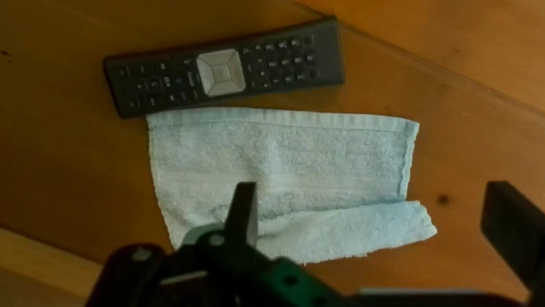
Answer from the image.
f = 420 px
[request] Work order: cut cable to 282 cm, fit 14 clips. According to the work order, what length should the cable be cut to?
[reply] The cable should be cut to 282 cm.
[request] How much distance separates the camera from the towel @ <296, 174>? Roughly is fine.
[reply] Roughly 38 cm.
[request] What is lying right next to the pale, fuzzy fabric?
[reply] A remote control is lying next to the fabric, along its top edge.
[request] How far away does the remote @ <278, 62> sit from the point where this was shot? Roughly is fine.
[reply] Roughly 32 cm.
[request] What's the distance to the surface at <271, 70> from the camera position? Roughly is fine.
[reply] Roughly 32 cm.
[request] Looking at this photo, what's the depth of the surface at <305, 227>? Roughly is fine.
[reply] Roughly 38 cm.
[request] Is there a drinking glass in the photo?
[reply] No, there is no drinking glass in view.
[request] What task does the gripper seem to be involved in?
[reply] It seems to be folding or handling a small towel, as its gripper is near the towel's partly folded edge.
